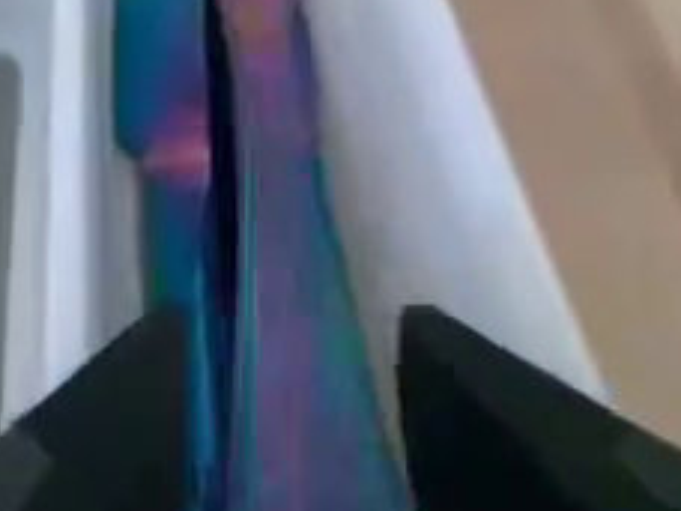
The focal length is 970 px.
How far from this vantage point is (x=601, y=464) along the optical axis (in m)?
0.07

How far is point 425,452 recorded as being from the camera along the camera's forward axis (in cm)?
9.7

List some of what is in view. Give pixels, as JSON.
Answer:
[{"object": "iridescent knife", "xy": [246, 216]}]

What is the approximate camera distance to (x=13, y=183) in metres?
0.18

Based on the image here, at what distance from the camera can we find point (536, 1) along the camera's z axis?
0.779ft

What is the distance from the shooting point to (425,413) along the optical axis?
9.6 cm

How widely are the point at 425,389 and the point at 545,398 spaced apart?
14 mm

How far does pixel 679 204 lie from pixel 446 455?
128 millimetres

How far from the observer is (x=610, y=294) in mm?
187

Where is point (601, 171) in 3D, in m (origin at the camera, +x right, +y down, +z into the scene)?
(0.052, -0.017, 0.205)

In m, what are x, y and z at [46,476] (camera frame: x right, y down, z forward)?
(-0.020, 0.015, 0.066)

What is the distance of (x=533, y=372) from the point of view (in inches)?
3.52

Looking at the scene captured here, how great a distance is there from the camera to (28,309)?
162mm
